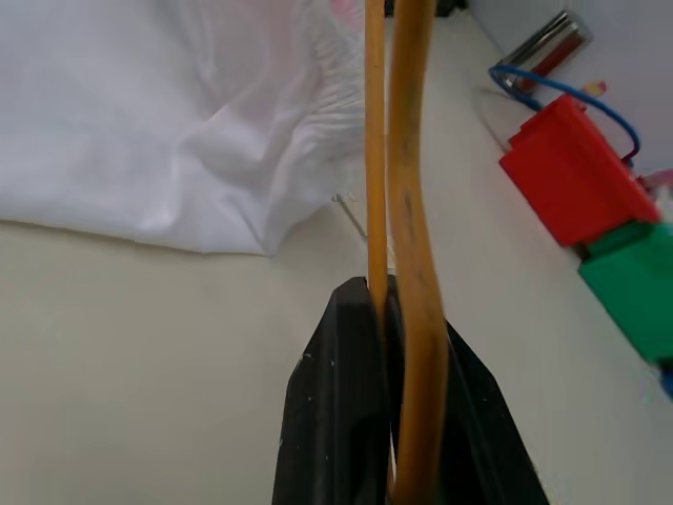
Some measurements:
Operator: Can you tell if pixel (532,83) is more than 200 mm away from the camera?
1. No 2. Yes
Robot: 2.
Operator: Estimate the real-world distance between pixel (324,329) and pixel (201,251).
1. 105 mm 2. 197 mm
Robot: 1.
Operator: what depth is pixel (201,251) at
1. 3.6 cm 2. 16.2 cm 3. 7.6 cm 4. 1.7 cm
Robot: 2.
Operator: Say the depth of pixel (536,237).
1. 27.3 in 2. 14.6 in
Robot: 2.
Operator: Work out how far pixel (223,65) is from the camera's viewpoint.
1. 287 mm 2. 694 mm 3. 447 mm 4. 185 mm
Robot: 4.
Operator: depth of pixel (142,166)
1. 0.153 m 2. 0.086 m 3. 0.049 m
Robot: 1.
